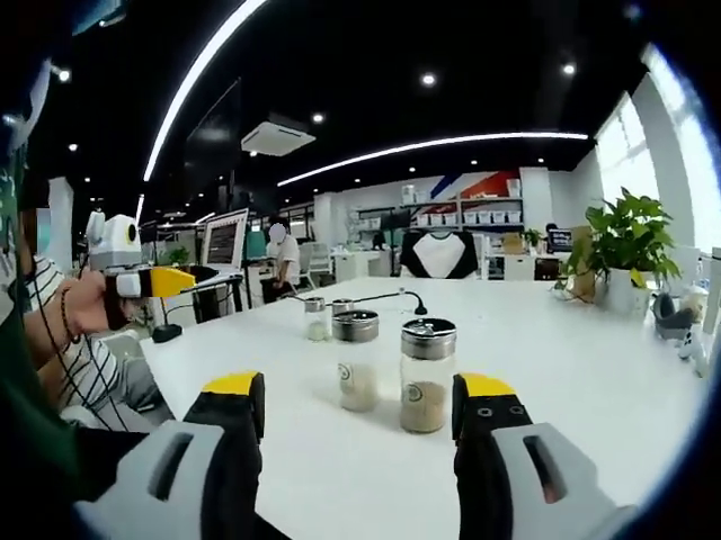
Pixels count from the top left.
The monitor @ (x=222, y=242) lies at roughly 0.863 m from the camera.
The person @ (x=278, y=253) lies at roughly 2.491 m from the camera.
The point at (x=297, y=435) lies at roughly 0.211 m from the camera.
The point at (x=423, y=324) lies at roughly 0.222 m from the camera.
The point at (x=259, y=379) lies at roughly 0.100 m from the camera.
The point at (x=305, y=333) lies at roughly 0.534 m from the camera.
